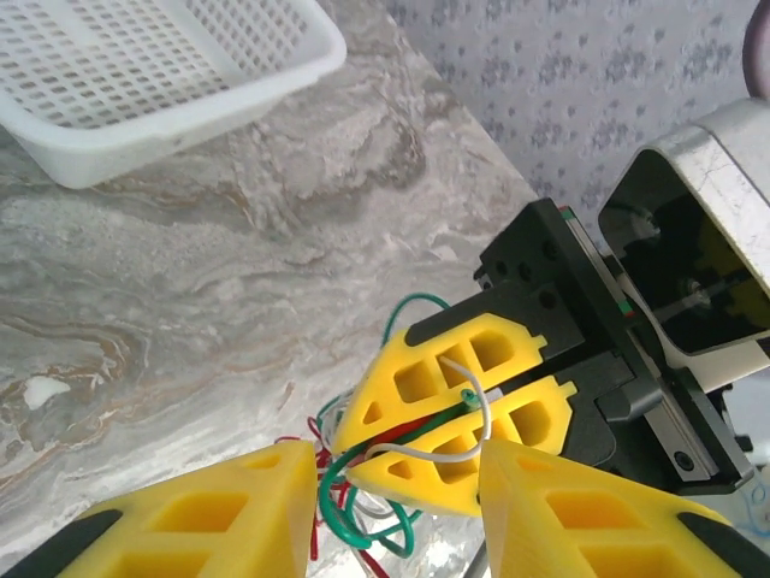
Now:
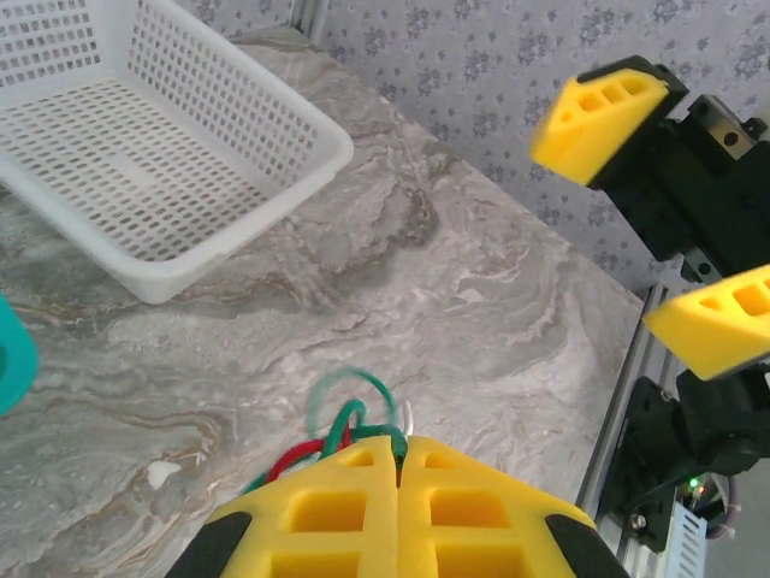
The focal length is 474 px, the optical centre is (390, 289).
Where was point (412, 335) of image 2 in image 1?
[373, 284]
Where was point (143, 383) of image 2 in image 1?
[39, 280]
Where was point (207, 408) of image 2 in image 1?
[116, 324]
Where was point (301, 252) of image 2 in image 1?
[264, 166]
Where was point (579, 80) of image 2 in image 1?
moved
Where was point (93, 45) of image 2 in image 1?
out of view
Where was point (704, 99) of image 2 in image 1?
moved
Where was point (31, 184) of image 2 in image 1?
out of view
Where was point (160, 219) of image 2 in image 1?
[96, 89]
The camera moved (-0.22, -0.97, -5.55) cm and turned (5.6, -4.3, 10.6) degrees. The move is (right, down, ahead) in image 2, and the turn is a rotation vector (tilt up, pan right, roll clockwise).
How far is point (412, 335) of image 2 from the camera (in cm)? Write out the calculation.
Same point in image 1: (373, 284)
Lens distortion: small
Corrected for the turn = (373, 284) rotated by (-5.6, 4.3, -10.6) degrees = (412, 330)
Disparity in y = 330 - 335 = -5 px, too small to triangulate
Estimated depth: about 48.9 cm
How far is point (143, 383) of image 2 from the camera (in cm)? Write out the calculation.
Same point in image 1: (39, 280)
Lens distortion: small
Corrected for the turn = (39, 280) rotated by (-5.6, 4.3, -10.6) degrees = (96, 384)
Disparity in x = 96 - 143 = -47 px
Pixels from centre = 96 - 390 = -294 px
Depth = (focal length * move right - pixels from centre * move ahead) / disparity = (474 * (-0.22) - (-294) * (-5.55)) / (-47) = (-104.28 - 1631.7) / (-47) = -1735.98 / (-47) = 36.9 cm
